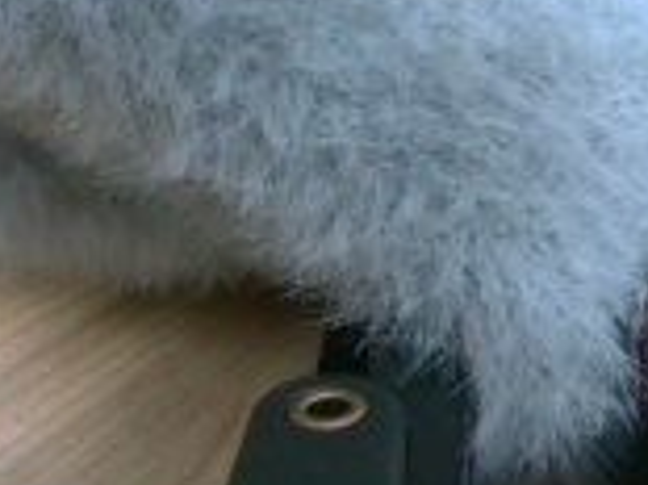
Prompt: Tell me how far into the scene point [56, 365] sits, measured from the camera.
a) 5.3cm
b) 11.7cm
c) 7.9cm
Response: b) 11.7cm

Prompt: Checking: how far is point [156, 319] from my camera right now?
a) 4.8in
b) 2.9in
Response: a) 4.8in

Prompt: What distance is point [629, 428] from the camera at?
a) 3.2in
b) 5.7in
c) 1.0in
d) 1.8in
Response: a) 3.2in

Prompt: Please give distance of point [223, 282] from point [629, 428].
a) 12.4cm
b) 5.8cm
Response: b) 5.8cm

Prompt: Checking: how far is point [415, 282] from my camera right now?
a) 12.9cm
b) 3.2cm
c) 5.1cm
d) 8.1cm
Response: d) 8.1cm

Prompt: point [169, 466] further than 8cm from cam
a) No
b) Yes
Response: b) Yes

